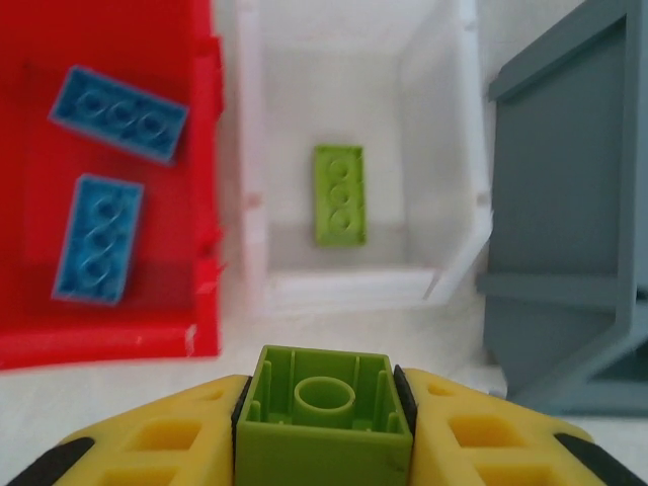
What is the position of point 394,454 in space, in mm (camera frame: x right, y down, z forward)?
(13, 36, 68)

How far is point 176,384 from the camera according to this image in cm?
23.5

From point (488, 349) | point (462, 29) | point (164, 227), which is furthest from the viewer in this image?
point (488, 349)

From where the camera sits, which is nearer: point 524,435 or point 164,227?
point 524,435

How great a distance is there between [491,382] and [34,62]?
1.139 ft

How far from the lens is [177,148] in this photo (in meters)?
0.236

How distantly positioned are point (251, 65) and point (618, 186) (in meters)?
0.175

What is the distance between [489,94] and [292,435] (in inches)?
11.19

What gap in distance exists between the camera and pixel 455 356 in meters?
0.272

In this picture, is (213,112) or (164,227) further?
(164,227)

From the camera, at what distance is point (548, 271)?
0.219 m

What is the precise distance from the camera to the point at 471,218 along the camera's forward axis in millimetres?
194

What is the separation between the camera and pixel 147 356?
0.200m

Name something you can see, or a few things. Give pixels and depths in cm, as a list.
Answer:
- blue bricks (99, 238): 20.9 cm
- green brick (324, 410): 8.0 cm
- white bin (349, 289): 21.6 cm
- red bin (102, 345): 19.0 cm
- worktop (102, 389): 22.7 cm

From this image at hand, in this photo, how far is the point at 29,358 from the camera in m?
0.186

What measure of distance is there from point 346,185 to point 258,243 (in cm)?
9.2

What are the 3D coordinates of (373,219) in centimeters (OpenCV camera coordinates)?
(3.6, -1.7, 26.3)

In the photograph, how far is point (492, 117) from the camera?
28.6 cm
